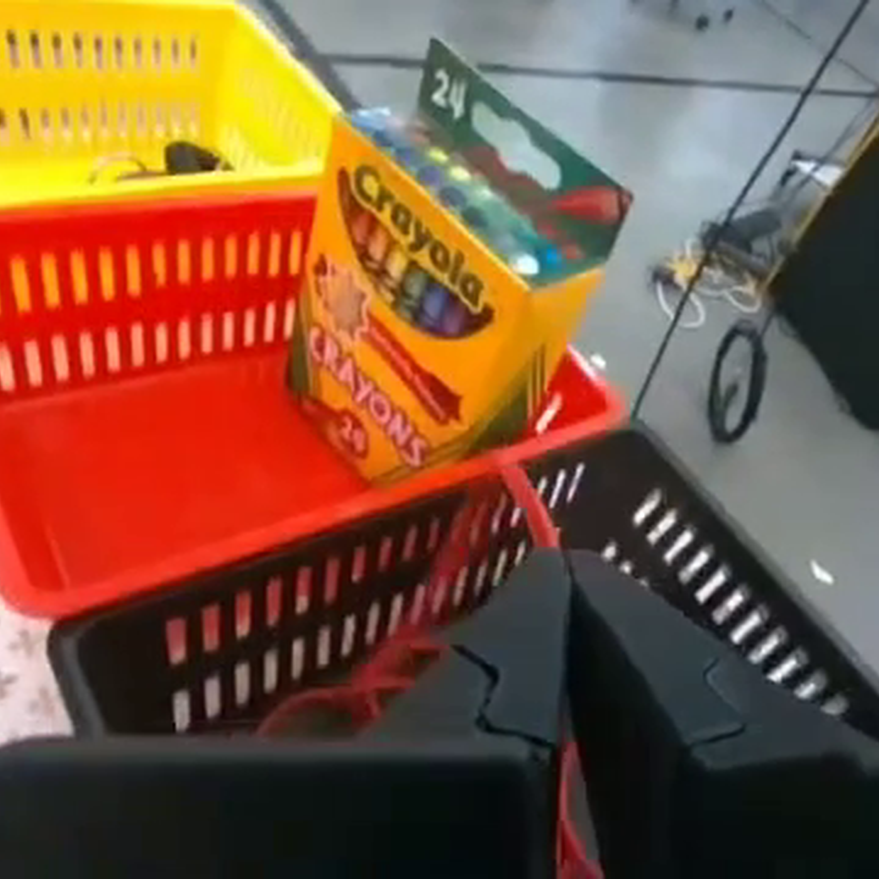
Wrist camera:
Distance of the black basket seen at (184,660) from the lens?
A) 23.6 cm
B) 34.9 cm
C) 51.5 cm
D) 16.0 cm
D)
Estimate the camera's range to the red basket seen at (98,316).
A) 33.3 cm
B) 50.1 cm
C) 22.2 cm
C)
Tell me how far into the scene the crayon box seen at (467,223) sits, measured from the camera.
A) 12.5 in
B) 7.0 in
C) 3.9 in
B)
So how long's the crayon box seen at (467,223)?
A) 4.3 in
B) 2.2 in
A)
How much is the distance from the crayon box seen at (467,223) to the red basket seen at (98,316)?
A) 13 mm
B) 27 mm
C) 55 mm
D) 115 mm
D)
